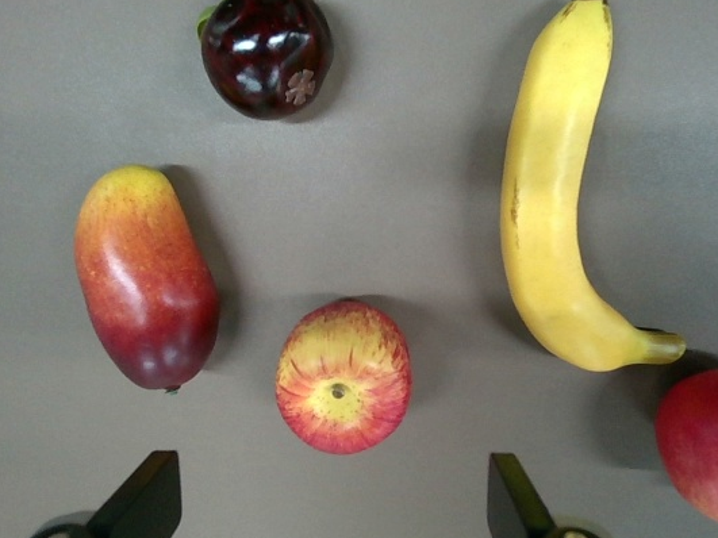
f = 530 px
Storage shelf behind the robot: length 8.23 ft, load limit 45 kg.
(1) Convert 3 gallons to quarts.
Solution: 12 quarts
(2) Give the depth of the apple at pixel (x=344, y=376) relative to the camera. Reply in plain English.
Solution: 24.7 cm, roughly.
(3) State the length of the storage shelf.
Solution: 8.23 ft
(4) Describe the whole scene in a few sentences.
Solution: Five fruits or fruit-like items lie apart from one another on a smooth grey surface. A banana is on the right, a red-yellow mango on the left, a dark glossy fruit at the top, a red and yellow apple near the middle, and a red fruit is cut off at the right edge. The tips of a black gripper reach in from the bottom.
(5) Out of the banana at pixel (x=555, y=196) and pixel (x=371, y=454), which one is the farther away? Reply in plain English.
Solution: Pixel (x=371, y=454), it's more distant.
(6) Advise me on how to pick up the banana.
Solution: Grip gently across its middle.
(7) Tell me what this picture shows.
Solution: Several pieces of fruit, including a banana and a mango, are spread out on a plain grey surface, with two dark gripper fingers at the bottom edge.
